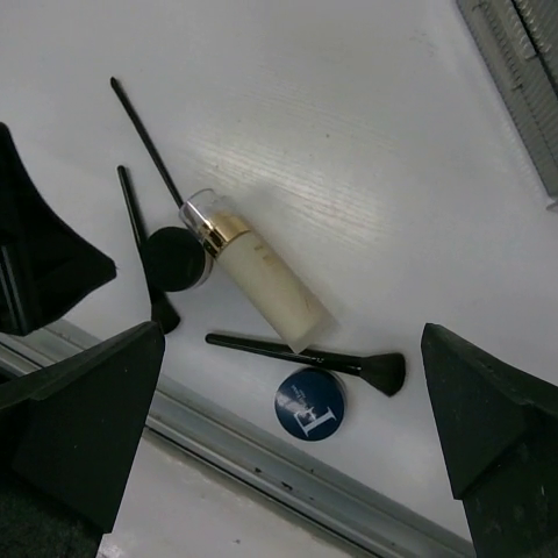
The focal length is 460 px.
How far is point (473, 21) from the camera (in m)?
0.367
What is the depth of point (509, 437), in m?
0.085
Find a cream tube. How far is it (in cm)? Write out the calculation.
Position in the image: (286, 302)
Edges: (191, 198), (315, 335)
Size in pixels = √((315 - 191)² + (335 - 198)²) = 185 px
True size ≈ 17.1 cm
Depth = focal length · true size / size in pixels = 460 · 17.1 / 185 = 42.5 cm
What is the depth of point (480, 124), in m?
0.389
